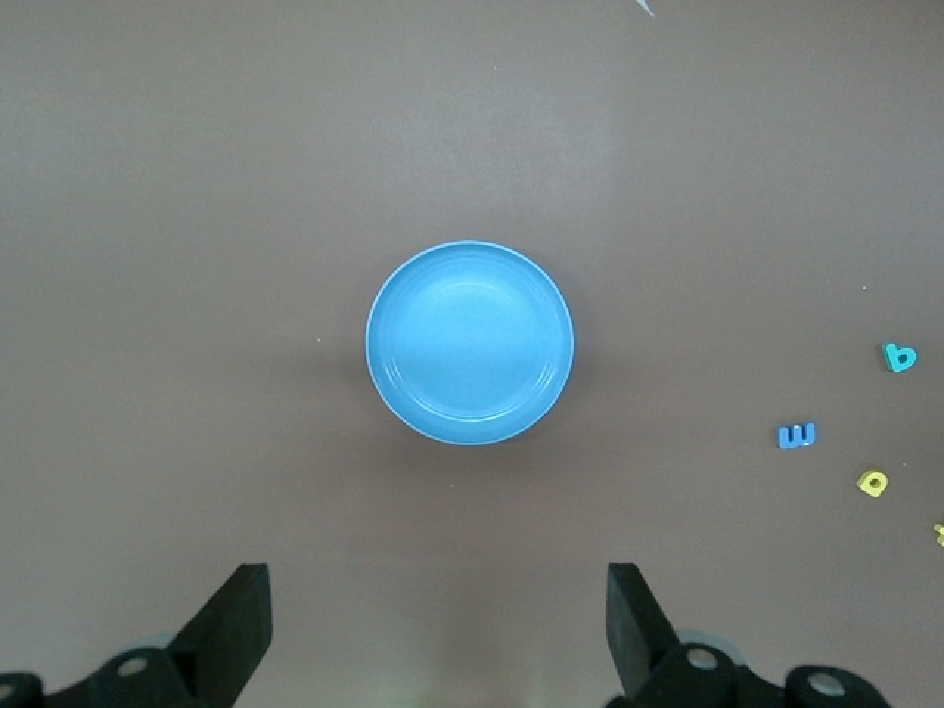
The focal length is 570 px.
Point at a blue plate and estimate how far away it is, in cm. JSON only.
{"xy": [469, 341], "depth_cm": 56.3}
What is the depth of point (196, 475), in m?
0.597
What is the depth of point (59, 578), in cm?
61.8
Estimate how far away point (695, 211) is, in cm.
54.4
